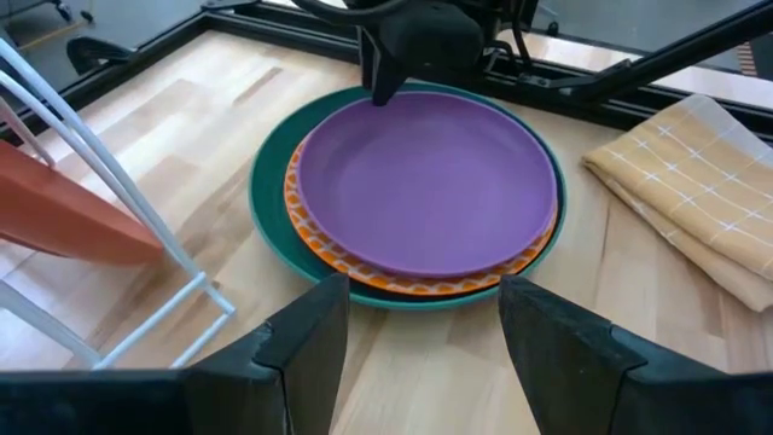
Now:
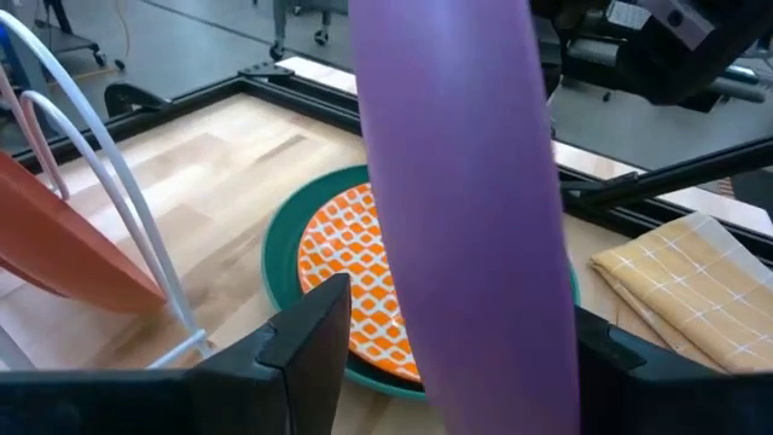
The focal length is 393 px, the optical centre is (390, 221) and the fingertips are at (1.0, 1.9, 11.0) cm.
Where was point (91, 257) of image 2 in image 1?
[85, 222]
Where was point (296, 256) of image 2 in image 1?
[283, 192]
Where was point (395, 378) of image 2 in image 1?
[389, 293]
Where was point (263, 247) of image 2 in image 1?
[250, 190]
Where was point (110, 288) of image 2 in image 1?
[111, 246]
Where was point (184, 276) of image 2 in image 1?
[182, 224]
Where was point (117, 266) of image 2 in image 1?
[112, 226]
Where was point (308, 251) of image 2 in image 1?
[294, 185]
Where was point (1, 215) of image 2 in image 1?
out of view
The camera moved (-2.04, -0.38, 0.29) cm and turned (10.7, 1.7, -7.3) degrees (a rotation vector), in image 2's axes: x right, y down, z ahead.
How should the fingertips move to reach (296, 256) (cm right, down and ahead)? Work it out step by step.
In image 1: (283, 192)
Lens distortion: small
Without the rotation = (283, 192) rotated by (-10.7, -1.7, 7.3) degrees = (270, 251)
Parallax in x = 270 − 296 = -26 px
Pixels from centre = 270 − 390 = -120 px
Depth = (focal length × move right − pixels from centre × move ahead) ÷ parallax = (393 × (-2.04) − (-120) × 0.29) ÷ (-26) = (-801.72 − (-34.8)) ÷ (-26) = -766.92 ÷ (-26) = 29.5 cm
Right of the camera = (x − centre x) × depth ÷ focal length = (296 − 390) × 29.5 ÷ 393 = -7.1 cm
Down from the camera = (y − centre y) × depth ÷ focal length = (256 − 221) × 29.5 ÷ 393 = 2.6 cm
From the fingertips = (right, down, depth) − fingertips = (-7.1, 2.6, 29.5) − (1.0, 1.9, 11.0) = (-8.1, 0.7, 18.5) cm
If I closed now, would that point be between the fingertips? no
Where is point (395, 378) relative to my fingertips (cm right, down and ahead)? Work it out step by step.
In image 1: (389, 293)
Lens distortion: small
Without the rotation = (389, 293) rotated by (-10.7, -1.7, 7.3) degrees = (362, 371)
Parallax in x = 362 − 395 = -33 px
Pixels from centre = 362 − 390 = -28 px
Depth = (focal length × move right − pixels from centre × move ahead) ÷ parallax = (393 × (-2.04) − (-28) × 0.29) ÷ (-33) = (-801.72 − (-8.12)) ÷ (-33) = -793.6 ÷ (-33) = 24.0 cm
Right of the camera = (x − centre x) × depth ÷ focal length = (395 − 390) × 24.0 ÷ 393 = 0.3 cm
Down from the camera = (y − centre y) × depth ÷ focal length = (378 − 221) × 24.0 ÷ 393 = 9.6 cm
From the fingertips = (right, down, depth) − fingertips = (0.3, 9.6, 24.0) − (1.0, 1.9, 11.0) = (-0.7, 7.7, 13.0) cm
If I closed now, would that point be between the fingertips? no
